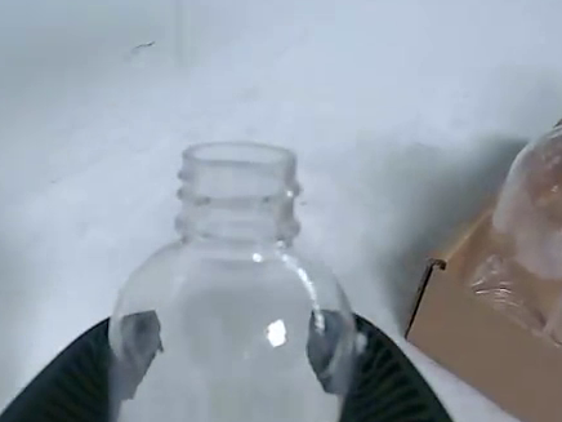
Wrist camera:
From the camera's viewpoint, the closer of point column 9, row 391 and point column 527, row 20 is point column 9, row 391.
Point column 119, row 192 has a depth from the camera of 27.5cm.
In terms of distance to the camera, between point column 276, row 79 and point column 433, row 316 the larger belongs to point column 276, row 79.
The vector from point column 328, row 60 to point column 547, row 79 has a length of 12.3cm.
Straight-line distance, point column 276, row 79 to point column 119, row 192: 11.5cm.
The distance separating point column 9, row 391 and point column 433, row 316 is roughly 15.7cm.
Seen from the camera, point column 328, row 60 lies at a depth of 34.6cm.
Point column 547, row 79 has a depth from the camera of 34.3cm.
